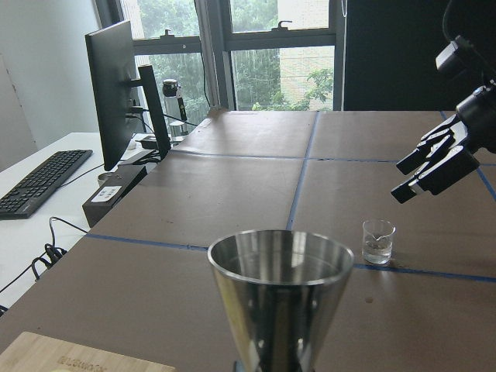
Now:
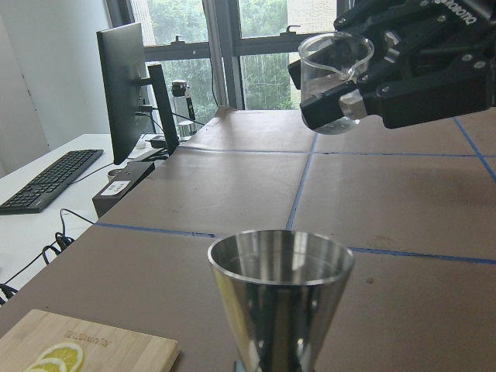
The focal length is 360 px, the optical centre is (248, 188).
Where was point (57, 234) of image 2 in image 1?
[47, 245]
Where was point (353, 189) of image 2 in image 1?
[350, 199]
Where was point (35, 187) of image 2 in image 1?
[22, 191]
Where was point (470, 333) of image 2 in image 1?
[470, 357]
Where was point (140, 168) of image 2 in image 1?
[131, 172]
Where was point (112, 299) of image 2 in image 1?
[106, 320]
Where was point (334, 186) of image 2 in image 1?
[330, 195]
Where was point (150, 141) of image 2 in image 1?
[141, 141]
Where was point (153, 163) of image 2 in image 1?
[144, 166]
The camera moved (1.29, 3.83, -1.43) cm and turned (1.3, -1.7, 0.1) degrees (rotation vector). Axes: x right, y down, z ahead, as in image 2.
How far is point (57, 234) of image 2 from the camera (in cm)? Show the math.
In image 1: (47, 245)
Lens distortion: small
Without the rotation = (47, 245) rotated by (-1.3, 1.7, -0.1) degrees = (60, 253)
Disparity in y = 253 - 234 = 19 px
Pixels from centre = 253 - 188 = 65 px
Depth = (focal length * move down - pixels from centre * move ahead) / disparity = (360 * 3.83 - 65 * (-1.43)) / 19 = (1378.8 - (-92.95)) / 19 = 1471.75 / 19 = 77.5 cm
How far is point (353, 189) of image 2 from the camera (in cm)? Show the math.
In image 1: (350, 199)
Lens distortion: small
Without the rotation = (350, 199) rotated by (-1.3, 1.7, -0.1) degrees = (362, 207)
Disparity in y = 207 - 189 = 18 px
Pixels from centre = 207 - 188 = 19 px
Depth = (focal length * move down - pixels from centre * move ahead) / disparity = (360 * 3.83 - 19 * (-1.43)) / 18 = (1378.8 - (-27.17)) / 18 = 1405.97 / 18 = 78.1 cm
